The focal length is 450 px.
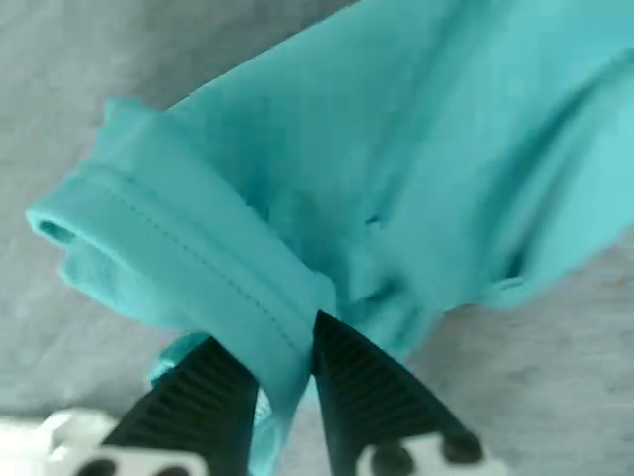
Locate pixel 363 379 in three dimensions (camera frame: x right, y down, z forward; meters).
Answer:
(0.010, 0.031, 0.098)

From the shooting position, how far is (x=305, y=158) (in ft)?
0.54

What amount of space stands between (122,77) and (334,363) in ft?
0.45

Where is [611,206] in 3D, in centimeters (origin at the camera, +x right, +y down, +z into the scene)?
(10.9, -1.2, 16.6)

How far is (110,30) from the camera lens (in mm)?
167

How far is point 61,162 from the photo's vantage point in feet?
0.60

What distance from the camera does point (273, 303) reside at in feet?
0.39

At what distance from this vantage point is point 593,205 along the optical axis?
165 millimetres

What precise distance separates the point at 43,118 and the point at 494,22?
0.563ft

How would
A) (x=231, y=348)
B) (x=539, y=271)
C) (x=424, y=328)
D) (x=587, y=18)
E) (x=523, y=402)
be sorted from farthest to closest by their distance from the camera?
(x=523, y=402), (x=424, y=328), (x=539, y=271), (x=587, y=18), (x=231, y=348)

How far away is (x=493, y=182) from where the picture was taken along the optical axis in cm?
16.9

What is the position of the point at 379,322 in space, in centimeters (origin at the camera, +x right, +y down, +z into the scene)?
(2.6, 3.3, 17.9)

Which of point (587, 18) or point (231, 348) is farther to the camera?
point (587, 18)

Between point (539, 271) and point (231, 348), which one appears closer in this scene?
point (231, 348)

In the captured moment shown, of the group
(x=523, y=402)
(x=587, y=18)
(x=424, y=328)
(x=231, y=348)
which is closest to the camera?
(x=231, y=348)

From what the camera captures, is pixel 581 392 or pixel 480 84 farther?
pixel 581 392

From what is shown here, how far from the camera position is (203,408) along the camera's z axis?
0.298 feet

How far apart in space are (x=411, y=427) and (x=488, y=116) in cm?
11.9

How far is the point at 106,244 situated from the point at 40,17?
118 mm

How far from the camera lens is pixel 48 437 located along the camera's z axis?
21.3cm

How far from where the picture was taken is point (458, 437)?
7.6cm

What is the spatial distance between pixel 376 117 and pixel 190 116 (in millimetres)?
65

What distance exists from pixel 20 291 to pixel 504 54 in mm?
222
